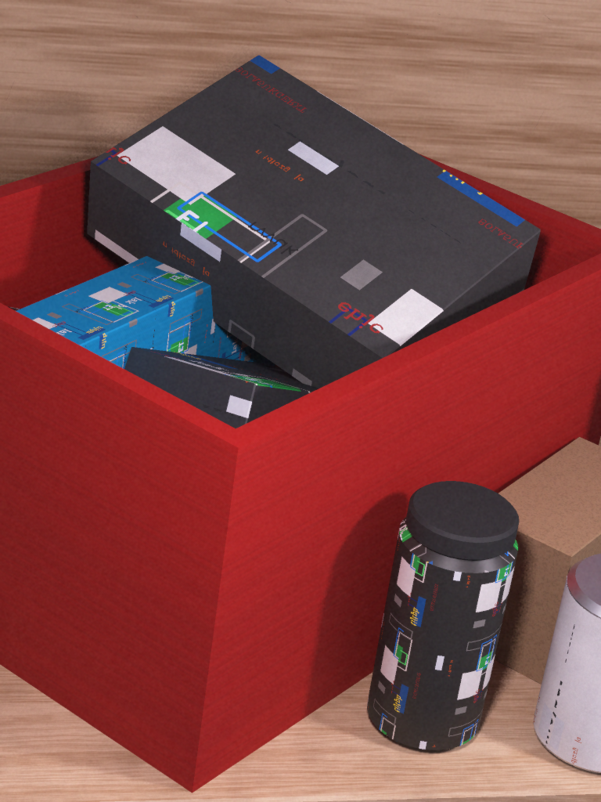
Find the distance between the jar @ <443, 615> and the camera. I need it in centimetres.
Answer: Roughly 107.6 centimeters.
closer one? point <69, 142> / point <275, 188>
Answer: Point <275, 188>.
Estimate how far point <69, 142> lies from the jar @ <443, 615> in the physical scene. I need it in centimetres.
Answer: Roughly 67.2 centimeters.
Depth of the box @ <306, 224> from the viewer (centimetres)?
Answer: Roughly 117.5 centimeters.
I'd like the distance from the camera to point <26, 579>. I need it in centimetres.
Answer: Roughly 110.6 centimeters.
Between point <66, 666> and the box @ <306, 224>, how far is it (centimetres)?
Answer: Roughly 29.8 centimeters.
